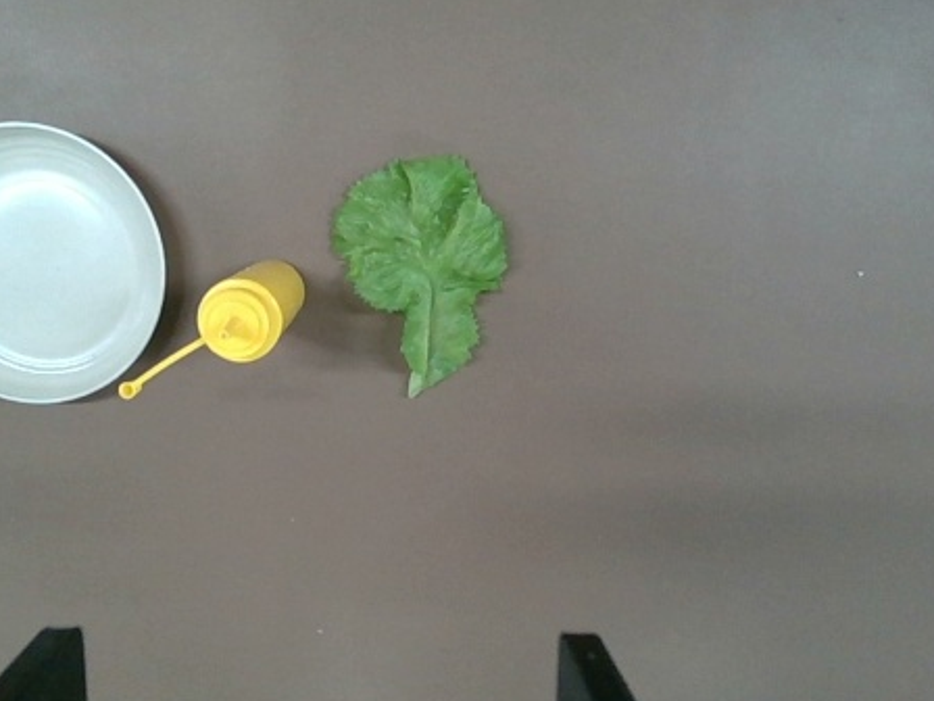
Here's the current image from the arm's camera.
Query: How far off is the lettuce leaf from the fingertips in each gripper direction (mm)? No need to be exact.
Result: right by 38 mm / up by 96 mm / forward by 413 mm
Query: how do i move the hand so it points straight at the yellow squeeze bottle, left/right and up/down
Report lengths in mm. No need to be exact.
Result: left by 59 mm / up by 55 mm
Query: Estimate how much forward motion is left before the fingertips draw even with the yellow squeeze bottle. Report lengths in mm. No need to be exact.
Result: 281 mm
